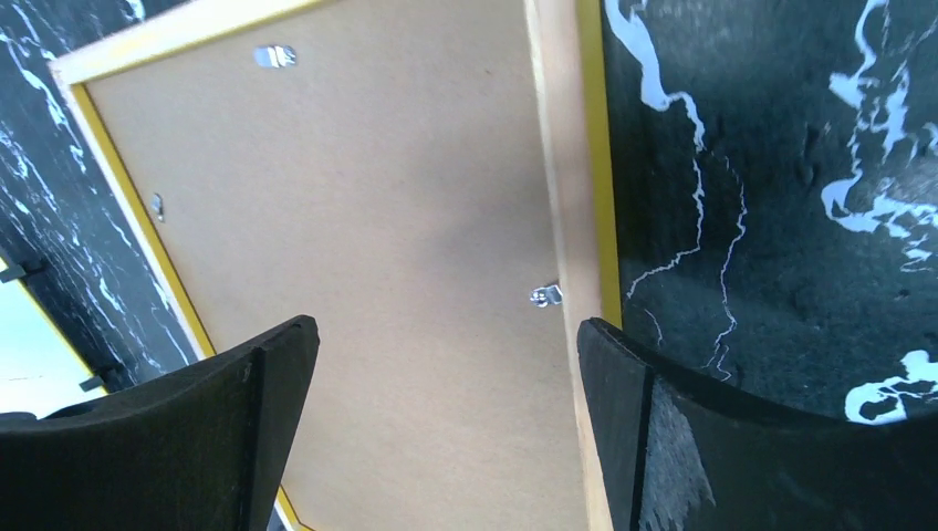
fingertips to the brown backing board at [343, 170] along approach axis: 3.8 in
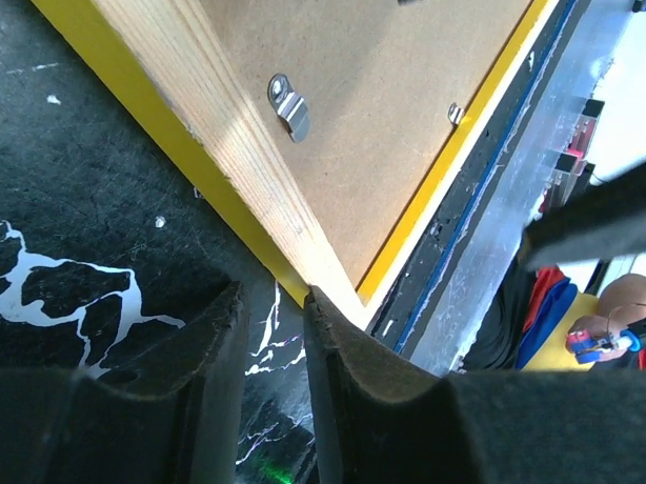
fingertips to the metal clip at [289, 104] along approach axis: 0.8 in
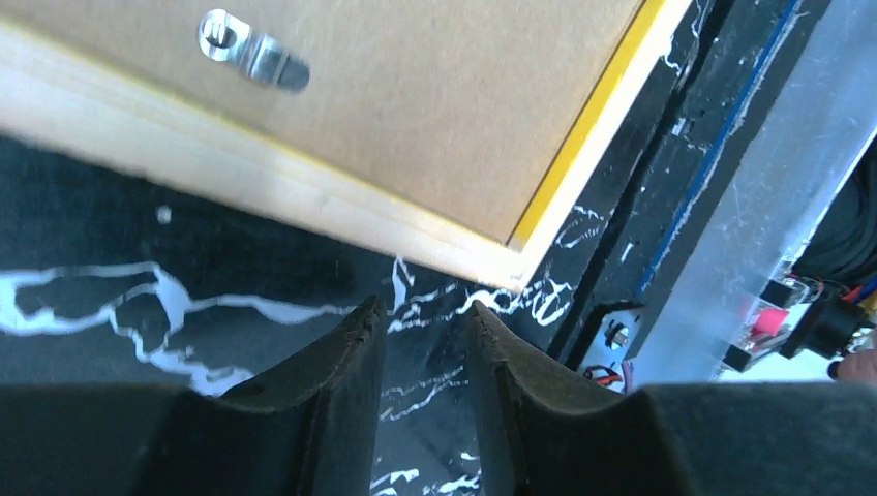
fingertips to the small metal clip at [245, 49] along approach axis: 0.3 in
